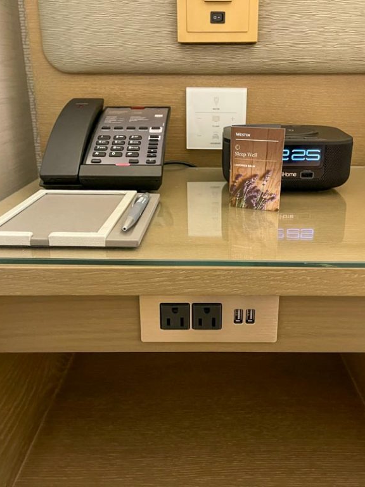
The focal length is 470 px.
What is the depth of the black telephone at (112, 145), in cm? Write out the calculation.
Opposite edges: (45, 146), (165, 146)
True size parallel to the image plane ≈ 18.4 cm
Size in the image = 165 − 45 = 120 px
Distance = focal length × true size / size in the image = 470 × 18.4 / 120 = 72.1 cm
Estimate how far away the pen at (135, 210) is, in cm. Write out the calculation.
Opposite edges: (145, 192), (125, 232)
True size parallel to the image plane ≈ 5.5 cm
Size in the image = √((145 − 125)² + (232 − 192)²) = 45 px
Distance = focal length × true size / size in the image = 470 × 5.5 / 45 = 57.4 cm
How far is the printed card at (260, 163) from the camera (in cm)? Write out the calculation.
Opposite edges: (259, 126), (253, 210)
True size parallel to the image plane ≈ 11.1 cm
Size in the image = √((259 − 253)² + (210 − 126)²) = 84 px
Distance = focal length × true size / size in the image = 470 × 11.1 / 84 = 62.1 cm
